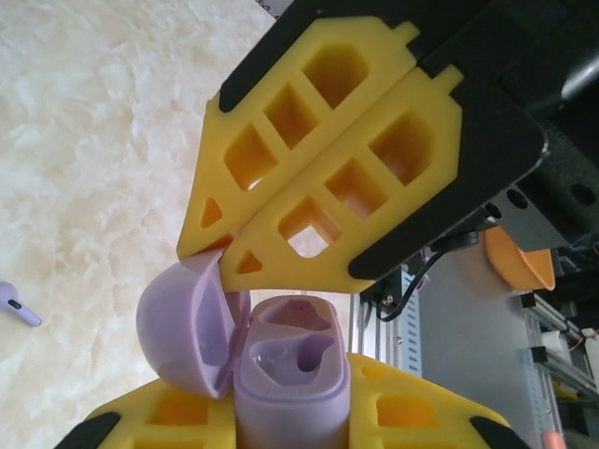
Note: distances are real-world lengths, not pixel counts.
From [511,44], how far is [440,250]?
40.3 centimetres

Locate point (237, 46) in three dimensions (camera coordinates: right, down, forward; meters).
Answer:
(-0.074, -0.211, 0.462)

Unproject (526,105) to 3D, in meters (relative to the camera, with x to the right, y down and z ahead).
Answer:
(0.036, -0.019, 0.063)

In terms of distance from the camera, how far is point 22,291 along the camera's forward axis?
0.763ft

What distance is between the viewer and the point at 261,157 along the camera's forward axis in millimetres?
91

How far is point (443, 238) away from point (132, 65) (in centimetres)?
35.6

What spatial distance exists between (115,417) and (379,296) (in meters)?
0.425

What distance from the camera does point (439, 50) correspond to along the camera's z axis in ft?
0.219

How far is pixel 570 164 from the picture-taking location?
0.086 meters

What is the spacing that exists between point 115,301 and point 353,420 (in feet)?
0.819

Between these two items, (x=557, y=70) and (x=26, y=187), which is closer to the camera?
(x=557, y=70)

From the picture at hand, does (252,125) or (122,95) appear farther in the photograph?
(122,95)

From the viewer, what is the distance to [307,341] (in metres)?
0.078

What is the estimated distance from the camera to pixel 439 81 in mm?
67

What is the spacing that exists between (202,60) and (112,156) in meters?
0.168

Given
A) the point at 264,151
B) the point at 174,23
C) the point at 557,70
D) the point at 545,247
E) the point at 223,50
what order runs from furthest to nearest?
the point at 223,50
the point at 174,23
the point at 545,247
the point at 264,151
the point at 557,70

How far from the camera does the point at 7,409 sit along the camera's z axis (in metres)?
0.209

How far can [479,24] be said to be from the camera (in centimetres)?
6.5

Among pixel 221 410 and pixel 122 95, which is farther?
pixel 122 95

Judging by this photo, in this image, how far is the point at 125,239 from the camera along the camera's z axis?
289 millimetres

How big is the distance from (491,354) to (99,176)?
626 millimetres

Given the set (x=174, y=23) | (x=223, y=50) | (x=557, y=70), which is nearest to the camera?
(x=557, y=70)

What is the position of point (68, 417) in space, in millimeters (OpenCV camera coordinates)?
(-139, 116, 226)
